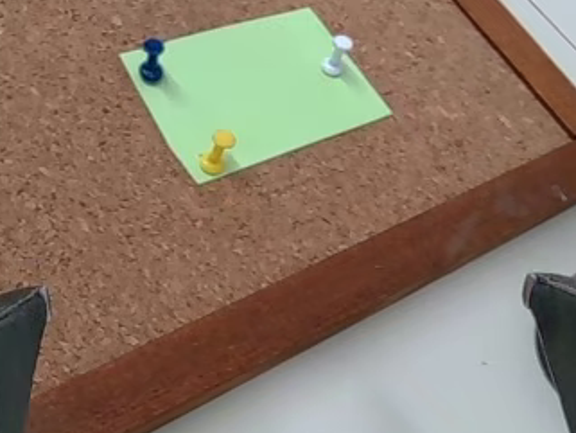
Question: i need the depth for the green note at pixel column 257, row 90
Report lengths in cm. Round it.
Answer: In camera coordinates, the green note at pixel column 257, row 90 has a depth of 22 centimeters.

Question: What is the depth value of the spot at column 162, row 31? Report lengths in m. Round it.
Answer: From the viewpoint of this photo, the spot at column 162, row 31 is 0.23 meters away.

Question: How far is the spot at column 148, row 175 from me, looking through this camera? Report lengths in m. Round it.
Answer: The spot at column 148, row 175 sits 0.20 meters from the camera.

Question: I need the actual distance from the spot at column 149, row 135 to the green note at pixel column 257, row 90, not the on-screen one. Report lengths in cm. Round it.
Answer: From the spot at column 149, row 135 to the green note at pixel column 257, row 90 it is 4 centimeters.

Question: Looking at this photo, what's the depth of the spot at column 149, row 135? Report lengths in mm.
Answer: The depth of the spot at column 149, row 135 is 203 millimeters.

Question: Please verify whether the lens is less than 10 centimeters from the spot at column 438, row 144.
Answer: no

